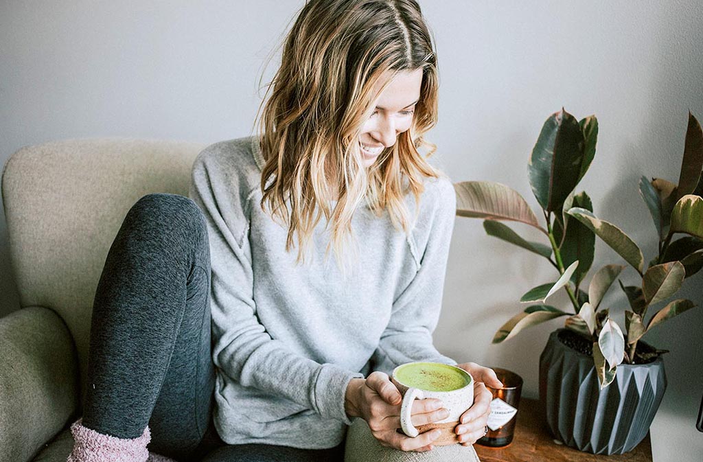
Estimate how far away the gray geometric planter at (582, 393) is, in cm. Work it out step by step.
Endpoints: (538, 389), (666, 389)
True span: about 22.5 cm
Span in pixels = 666 - 538 = 128 px
Focal length: about 620 px
Distance = focal length * true span / span in pixels = 620 * 22.5 / 128 = 109.0 cm
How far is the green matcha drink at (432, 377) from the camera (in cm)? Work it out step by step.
Endpoints: (392, 373), (472, 379)
True span: about 10.0 cm
Span in pixels = sqrt((472 - 392)^2 + (379 - 373)^2) = 80 px
Distance = focal length * true span / span in pixels = 620 * 10.0 / 80 = 77.5 cm
